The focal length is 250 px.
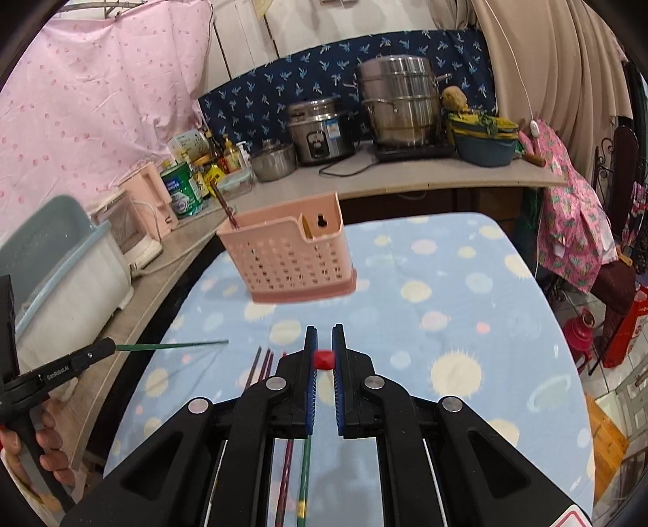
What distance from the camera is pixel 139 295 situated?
1.475 feet

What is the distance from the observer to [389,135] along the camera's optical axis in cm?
72.5

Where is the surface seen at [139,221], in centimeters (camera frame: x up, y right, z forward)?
(15.7, -57.1, 60.0)

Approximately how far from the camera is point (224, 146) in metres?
0.994

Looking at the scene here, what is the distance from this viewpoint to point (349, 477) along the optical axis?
0.610ft

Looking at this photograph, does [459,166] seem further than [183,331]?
Yes

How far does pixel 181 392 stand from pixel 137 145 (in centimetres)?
91.5

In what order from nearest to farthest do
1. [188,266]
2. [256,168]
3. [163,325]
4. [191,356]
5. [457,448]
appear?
[457,448], [191,356], [163,325], [188,266], [256,168]

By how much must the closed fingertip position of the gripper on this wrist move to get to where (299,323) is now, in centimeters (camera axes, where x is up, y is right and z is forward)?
(-4.0, -4.0, 23.8)

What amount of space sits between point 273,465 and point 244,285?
0.346m

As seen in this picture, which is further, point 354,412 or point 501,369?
point 501,369

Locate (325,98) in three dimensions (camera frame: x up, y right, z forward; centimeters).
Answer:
(63.9, 0.0, 76.3)

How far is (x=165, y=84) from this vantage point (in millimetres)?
706

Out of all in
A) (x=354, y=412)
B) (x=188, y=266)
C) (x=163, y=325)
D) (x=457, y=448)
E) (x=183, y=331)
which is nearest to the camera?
(x=457, y=448)

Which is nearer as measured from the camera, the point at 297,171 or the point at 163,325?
the point at 163,325

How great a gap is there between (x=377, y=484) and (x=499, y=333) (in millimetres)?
228

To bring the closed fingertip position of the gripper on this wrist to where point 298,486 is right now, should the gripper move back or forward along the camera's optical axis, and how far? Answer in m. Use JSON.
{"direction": "forward", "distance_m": 0.058}

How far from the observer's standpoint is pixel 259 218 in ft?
1.285

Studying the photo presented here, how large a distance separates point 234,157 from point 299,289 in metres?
0.895

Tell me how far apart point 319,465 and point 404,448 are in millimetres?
221

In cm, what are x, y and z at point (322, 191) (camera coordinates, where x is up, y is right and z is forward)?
(22.6, -0.8, 67.9)

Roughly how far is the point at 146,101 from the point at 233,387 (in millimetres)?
1163

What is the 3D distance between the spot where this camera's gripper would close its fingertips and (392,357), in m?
0.186

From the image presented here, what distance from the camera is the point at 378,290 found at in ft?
1.241

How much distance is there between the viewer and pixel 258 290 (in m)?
0.413

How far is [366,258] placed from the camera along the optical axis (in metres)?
0.447

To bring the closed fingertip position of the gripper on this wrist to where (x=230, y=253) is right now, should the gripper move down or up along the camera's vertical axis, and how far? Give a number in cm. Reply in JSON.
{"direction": "up", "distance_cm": 6.7}
